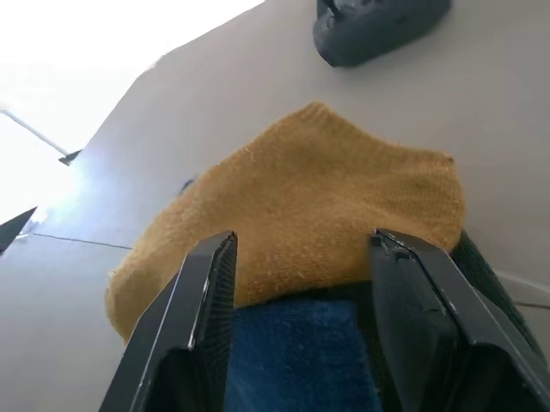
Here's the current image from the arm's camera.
For the surface at column 443, row 201 and the surface at column 409, row 53, which is farther from the camera?
surface at column 409, row 53
From where this photo was taken, how far away is the surface at column 311, row 124? (Unit: cm) Number only.
14.0
Camera-to-surface at column 299, row 355 range? (Unit: cm) Number only.
10.1
how far past the surface at column 394, row 210 is the surface at column 356, row 73, depth-wise
(Unit: cm) Number only.
13.2
How much distance separates the camera from the surface at column 80, row 248? (Unit: cm) Number only.
35.1
Estimate how far the surface at column 356, row 73 lies from the surface at column 80, row 248 in the physical scene. (Unit: cm) Number only.
31.5
